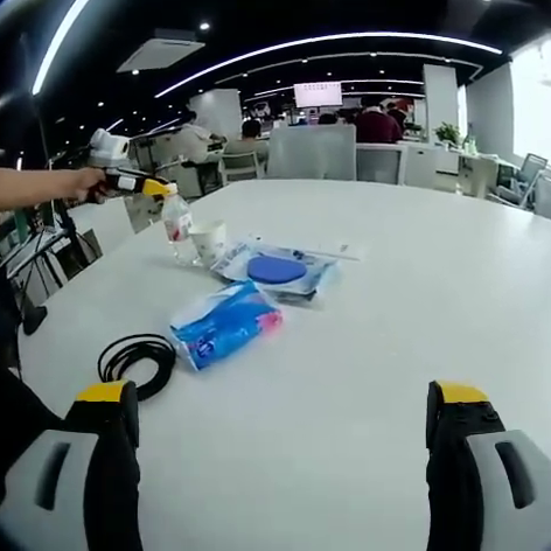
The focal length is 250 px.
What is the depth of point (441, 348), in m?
0.261
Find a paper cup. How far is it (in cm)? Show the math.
Pixel: (210, 236)
Edges: (194, 247), (226, 242)
Size in pixels = sqrt((226 - 194)^2 + (247 - 242)^2) = 32 px
Real size ≈ 6.3 cm
Distance = focal length * real size / size in pixels = 250 * 6.3 / 32 = 49.2 cm
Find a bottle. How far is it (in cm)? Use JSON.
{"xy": [176, 215], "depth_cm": 46.0}
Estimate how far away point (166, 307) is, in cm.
41.0
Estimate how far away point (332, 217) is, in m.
0.648
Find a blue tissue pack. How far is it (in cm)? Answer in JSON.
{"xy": [223, 322], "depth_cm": 31.8}
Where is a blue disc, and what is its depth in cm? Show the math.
Pixel: (267, 270)
Edges: (247, 267), (304, 274)
Size in pixels = sqrt((304 - 247)^2 + (274 - 267)^2) = 57 px
Real size ≈ 10.5 cm
Distance = focal length * real size / size in pixels = 250 * 10.5 / 57 = 46.1 cm
